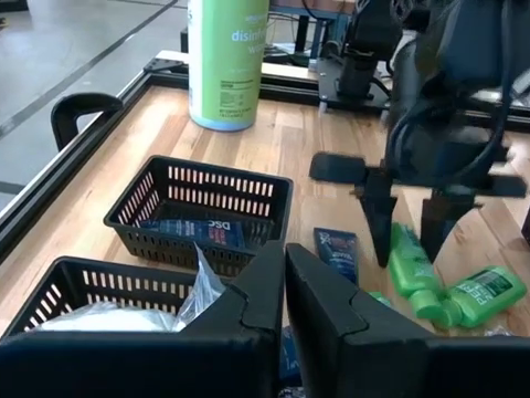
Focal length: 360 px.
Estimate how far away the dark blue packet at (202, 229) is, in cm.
36.0
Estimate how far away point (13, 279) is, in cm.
31.6
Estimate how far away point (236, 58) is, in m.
0.474
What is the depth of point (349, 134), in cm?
56.6
